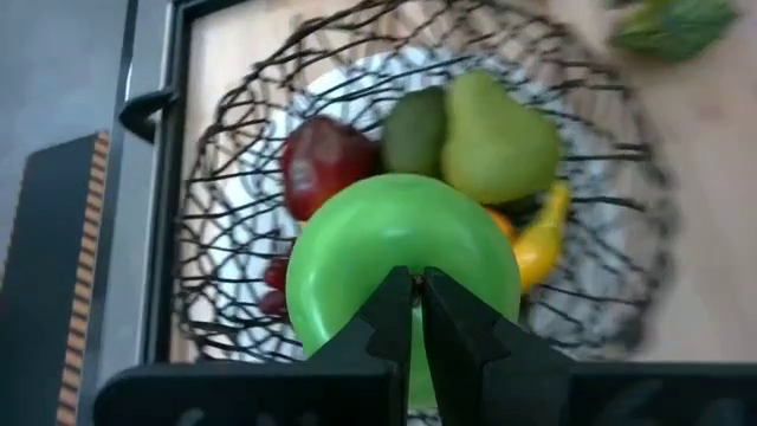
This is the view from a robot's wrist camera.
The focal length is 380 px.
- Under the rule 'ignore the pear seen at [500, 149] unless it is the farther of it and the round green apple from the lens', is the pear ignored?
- No
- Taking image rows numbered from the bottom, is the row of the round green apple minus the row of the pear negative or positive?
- Negative
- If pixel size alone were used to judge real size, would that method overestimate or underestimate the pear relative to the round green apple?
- Underestimate
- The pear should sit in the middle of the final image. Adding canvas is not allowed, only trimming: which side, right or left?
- Left
